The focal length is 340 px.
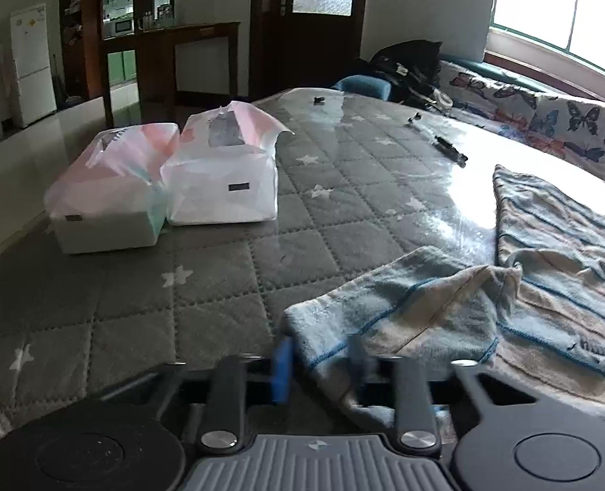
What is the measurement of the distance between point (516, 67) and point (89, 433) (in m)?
2.487

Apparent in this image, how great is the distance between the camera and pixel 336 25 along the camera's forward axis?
6.615ft

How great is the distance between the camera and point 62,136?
7.757 ft

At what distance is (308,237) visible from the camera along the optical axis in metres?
0.246

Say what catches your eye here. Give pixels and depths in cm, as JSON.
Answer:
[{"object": "striped shirt", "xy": [592, 304], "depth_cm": 19.5}, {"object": "quilted table", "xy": [224, 295], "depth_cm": 19.8}]

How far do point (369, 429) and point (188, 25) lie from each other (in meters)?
2.687

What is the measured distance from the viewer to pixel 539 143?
1.413 m

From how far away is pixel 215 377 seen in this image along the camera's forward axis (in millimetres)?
86

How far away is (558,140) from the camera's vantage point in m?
1.384

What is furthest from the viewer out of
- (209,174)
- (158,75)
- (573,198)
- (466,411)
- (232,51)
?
(158,75)

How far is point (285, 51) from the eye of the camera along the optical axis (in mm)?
2305

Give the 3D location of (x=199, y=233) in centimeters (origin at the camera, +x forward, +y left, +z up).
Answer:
(24.3, 7.6, 0.9)

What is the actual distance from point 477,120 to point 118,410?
181.2cm

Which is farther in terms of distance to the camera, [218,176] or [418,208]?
[418,208]

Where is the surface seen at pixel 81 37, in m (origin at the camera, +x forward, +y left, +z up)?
(2.957, 2.769, 2.593)

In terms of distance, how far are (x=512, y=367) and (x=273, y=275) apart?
155 mm

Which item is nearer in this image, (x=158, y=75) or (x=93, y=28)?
(x=158, y=75)

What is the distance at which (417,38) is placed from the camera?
1710mm
